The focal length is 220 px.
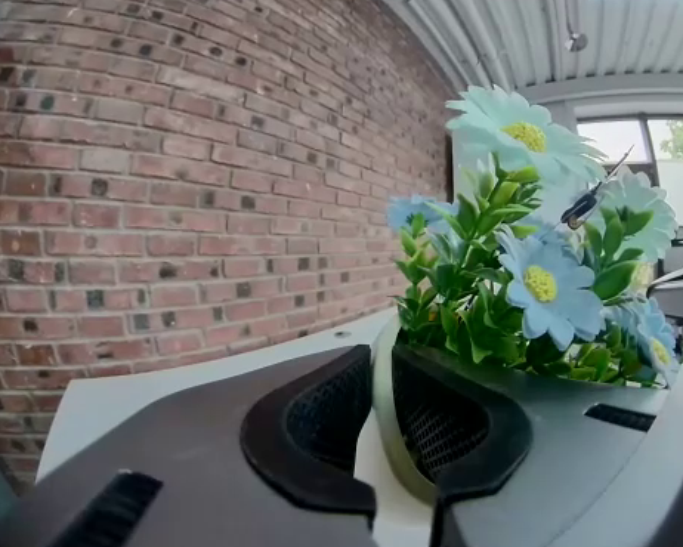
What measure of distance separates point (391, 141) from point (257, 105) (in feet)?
2.124

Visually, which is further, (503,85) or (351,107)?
(503,85)

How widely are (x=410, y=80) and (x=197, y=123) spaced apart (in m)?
1.190

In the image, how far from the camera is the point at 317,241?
744 millimetres

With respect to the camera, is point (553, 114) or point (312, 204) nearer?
point (312, 204)

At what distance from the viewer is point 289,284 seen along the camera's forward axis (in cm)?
69.6

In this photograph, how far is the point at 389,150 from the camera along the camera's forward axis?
0.927 meters

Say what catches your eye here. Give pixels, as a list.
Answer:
- flowers [534, 257]

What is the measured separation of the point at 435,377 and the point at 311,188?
71.0 cm

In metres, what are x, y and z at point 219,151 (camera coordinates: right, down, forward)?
(-0.323, -0.299, 0.496)

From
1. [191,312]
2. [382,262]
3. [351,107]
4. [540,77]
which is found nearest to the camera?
[191,312]

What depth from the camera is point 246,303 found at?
2.017 feet

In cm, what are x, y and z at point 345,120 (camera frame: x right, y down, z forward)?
(0.0, -58.0, 73.3)

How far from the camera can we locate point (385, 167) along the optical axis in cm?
92.3

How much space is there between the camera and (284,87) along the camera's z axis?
0.559 meters

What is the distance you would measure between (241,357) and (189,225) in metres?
0.361

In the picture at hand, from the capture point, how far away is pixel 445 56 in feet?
3.622

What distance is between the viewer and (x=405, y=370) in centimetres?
9.2
